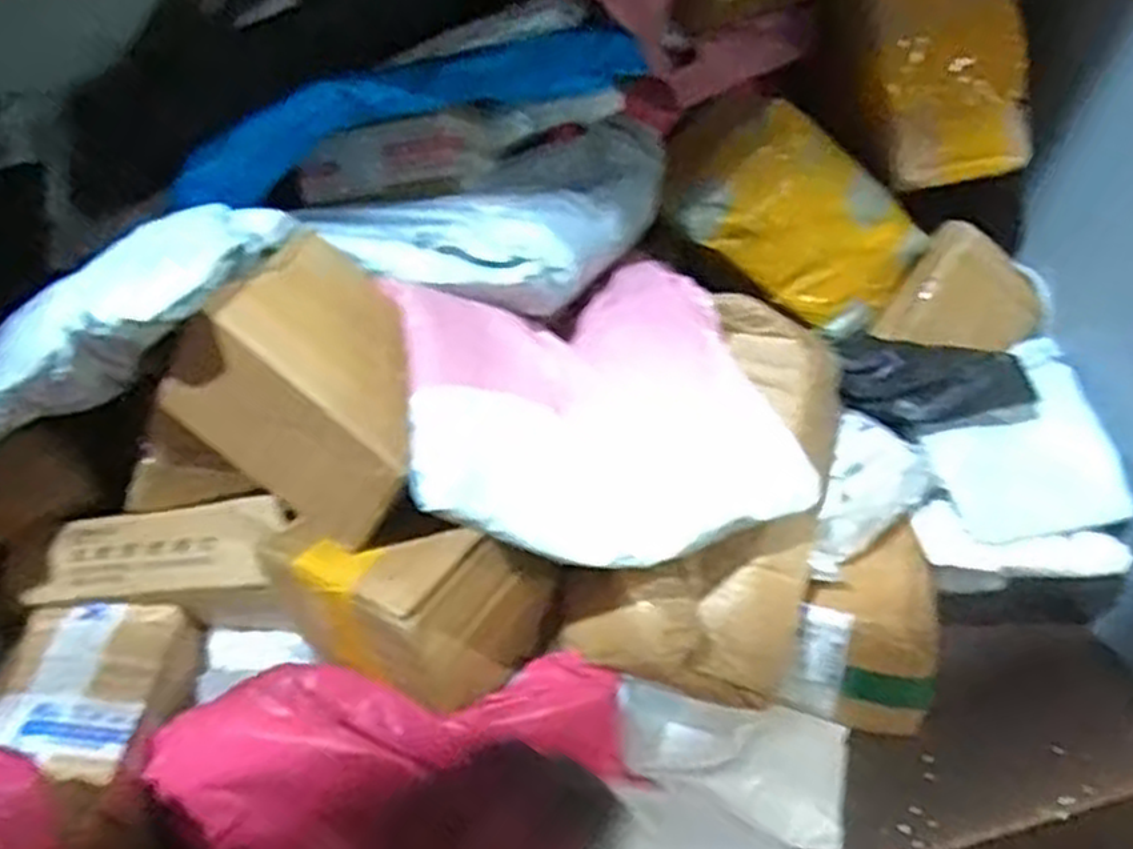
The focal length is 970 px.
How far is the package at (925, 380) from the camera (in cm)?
78.7
